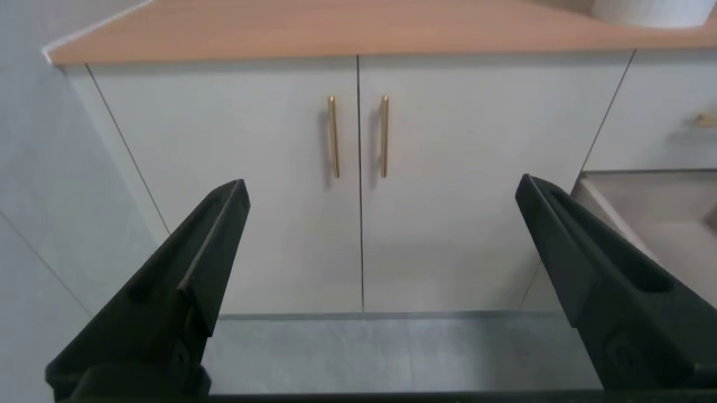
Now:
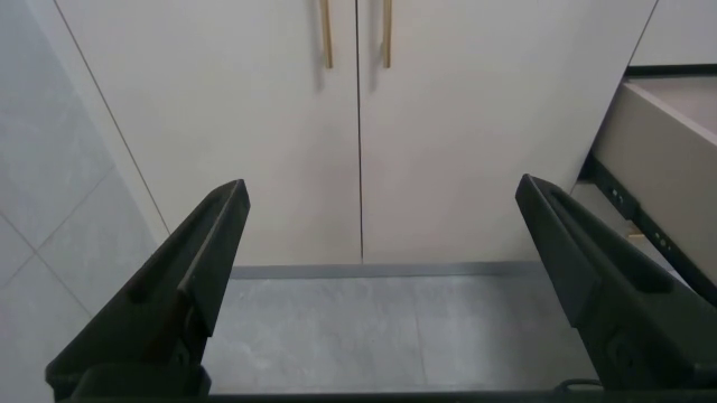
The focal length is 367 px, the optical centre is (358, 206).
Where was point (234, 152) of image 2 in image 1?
[255, 231]
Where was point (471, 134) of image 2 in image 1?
[454, 218]
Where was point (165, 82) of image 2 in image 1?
[200, 182]
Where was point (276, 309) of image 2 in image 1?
[287, 349]
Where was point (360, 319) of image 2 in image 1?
[361, 359]
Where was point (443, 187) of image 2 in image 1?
[432, 255]
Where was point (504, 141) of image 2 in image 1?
[483, 222]
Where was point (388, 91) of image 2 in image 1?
[384, 188]
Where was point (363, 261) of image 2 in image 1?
[364, 309]
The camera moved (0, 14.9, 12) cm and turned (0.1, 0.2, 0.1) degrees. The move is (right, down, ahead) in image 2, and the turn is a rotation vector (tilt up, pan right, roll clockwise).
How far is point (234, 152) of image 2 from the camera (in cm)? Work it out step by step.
Match in image 1: (255, 231)
Lens distortion: small
Corrected for the turn = (255, 231) rotated by (-0.1, -0.2, -0.1) degrees = (254, 232)
Shift in y = 232 - 152 = 80 px
Pixels from centre = 232 - 206 = 26 px
Depth = (focal length · move down - pixels from centre · move ahead) / shift = (367 · 14.9 - 26 · 12) / 80 = (5468.3 - 312) / 80 = 5156.3 / 80 = 64.5 cm
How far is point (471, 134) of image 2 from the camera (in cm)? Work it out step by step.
Match in image 1: (454, 218)
Lens distortion: small
Corrected for the turn = (454, 218) rotated by (-0.1, -0.2, -0.1) degrees = (453, 218)
Shift in y = 218 - 134 = 84 px
Pixels from centre = 218 - 206 = 12 px
Depth = (focal length · move down - pixels from centre · move ahead) / shift = (367 · 14.9 - 12 · 12) / 84 = (5468.3 - 144) / 84 = 5324.3 / 84 = 63.4 cm
